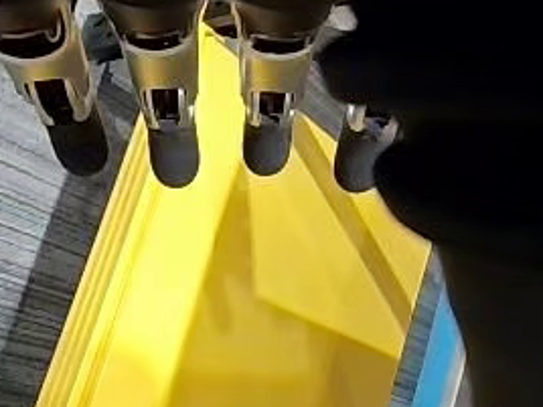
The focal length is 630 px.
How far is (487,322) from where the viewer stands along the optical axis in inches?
2.46

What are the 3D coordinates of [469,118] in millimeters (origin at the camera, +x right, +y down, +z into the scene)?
(17, -7, 58)

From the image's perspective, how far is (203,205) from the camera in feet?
1.582

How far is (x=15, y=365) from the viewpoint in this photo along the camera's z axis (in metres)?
0.549

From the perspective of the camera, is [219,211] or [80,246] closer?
[219,211]

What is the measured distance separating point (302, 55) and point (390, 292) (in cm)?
58.1

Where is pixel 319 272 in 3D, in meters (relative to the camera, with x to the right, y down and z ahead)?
(0.044, 0.065, 0.598)

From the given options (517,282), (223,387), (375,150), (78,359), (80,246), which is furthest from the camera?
(80,246)

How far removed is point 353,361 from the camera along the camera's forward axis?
0.649 metres

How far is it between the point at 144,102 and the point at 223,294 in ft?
1.139

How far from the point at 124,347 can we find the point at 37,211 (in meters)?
0.222

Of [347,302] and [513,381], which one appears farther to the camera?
[347,302]

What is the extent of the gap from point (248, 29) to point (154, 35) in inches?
0.77

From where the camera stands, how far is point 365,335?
2.186 ft

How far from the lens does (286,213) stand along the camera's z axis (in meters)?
0.561

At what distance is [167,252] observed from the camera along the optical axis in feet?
1.484

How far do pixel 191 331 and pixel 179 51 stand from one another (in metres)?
0.349

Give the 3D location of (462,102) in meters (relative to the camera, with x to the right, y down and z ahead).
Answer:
(0.016, -0.008, 0.057)

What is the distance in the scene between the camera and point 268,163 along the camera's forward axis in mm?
194

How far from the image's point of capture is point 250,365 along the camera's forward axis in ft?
1.712

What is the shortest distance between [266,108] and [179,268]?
0.307 m

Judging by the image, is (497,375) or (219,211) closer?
(497,375)

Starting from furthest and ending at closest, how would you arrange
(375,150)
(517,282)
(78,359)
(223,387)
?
(223,387) → (78,359) → (375,150) → (517,282)
